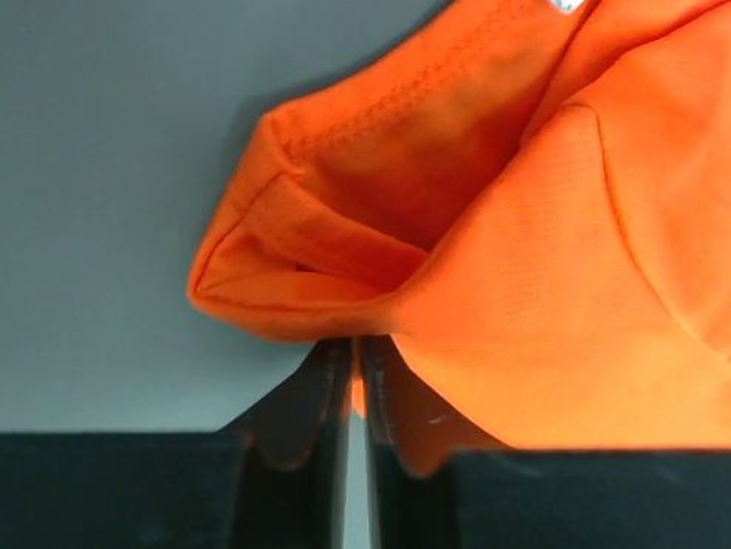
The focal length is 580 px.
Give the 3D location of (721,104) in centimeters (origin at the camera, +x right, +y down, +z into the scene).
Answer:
(8.8, -4.2, 14.2)

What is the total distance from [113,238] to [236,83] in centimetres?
3.9

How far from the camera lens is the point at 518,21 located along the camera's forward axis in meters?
0.125

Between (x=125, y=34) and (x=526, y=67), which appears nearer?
(x=125, y=34)

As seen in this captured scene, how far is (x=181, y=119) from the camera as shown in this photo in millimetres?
109

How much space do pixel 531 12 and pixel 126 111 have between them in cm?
8.7

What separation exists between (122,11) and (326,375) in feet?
0.237

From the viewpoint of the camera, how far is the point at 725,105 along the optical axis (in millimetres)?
143

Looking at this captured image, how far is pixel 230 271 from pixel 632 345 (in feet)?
0.392

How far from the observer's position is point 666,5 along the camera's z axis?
0.132 m

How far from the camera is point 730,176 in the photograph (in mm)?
154

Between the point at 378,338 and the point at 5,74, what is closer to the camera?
the point at 5,74

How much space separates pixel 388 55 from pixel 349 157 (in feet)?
0.074

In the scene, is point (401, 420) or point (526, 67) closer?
point (401, 420)

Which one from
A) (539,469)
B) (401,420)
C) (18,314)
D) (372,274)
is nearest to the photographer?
(539,469)

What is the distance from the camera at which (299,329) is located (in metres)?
0.128

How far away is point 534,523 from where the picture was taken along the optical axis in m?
0.031

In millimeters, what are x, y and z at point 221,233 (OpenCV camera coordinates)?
(-31, -9, 122)

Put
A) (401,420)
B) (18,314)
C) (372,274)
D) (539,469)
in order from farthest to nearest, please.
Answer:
(372,274) → (18,314) → (401,420) → (539,469)

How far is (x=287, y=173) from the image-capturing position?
0.120m

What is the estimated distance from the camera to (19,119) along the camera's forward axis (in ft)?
0.319

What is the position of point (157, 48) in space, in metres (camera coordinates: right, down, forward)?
(-0.037, -0.041, 0.101)

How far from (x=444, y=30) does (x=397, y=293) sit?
57mm
